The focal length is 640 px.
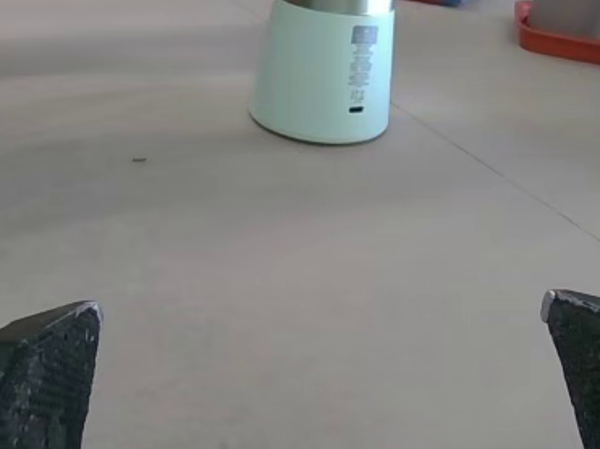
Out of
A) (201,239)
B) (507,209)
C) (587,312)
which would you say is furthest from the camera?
(507,209)

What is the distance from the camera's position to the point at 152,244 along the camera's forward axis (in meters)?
0.250

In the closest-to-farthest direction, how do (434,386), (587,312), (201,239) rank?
(587,312)
(434,386)
(201,239)

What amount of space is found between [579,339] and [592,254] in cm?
21.2

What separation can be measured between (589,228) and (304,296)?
15.2 centimetres

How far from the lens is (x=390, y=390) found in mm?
200

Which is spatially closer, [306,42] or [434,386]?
[434,386]

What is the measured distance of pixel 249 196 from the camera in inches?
11.48

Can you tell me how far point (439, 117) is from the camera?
1.297 feet

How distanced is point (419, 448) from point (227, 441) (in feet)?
0.182

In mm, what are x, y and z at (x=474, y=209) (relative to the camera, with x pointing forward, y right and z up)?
(305, 83, 7)

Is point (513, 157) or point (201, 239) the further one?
point (513, 157)

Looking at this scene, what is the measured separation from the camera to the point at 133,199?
0.908 feet

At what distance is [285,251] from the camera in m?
0.258

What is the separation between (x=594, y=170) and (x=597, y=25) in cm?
24.3

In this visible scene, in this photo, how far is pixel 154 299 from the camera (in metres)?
0.223

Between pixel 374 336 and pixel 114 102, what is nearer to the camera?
pixel 374 336

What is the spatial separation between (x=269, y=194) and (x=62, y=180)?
9.4 cm

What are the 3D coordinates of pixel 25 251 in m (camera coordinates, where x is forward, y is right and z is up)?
(0.237, -0.105, -0.010)

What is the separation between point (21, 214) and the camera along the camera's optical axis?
257 millimetres

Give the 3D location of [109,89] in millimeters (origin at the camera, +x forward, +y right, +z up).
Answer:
(374, -113, 80)

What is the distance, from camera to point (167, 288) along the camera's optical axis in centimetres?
22.9

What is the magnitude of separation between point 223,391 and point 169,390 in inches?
0.66
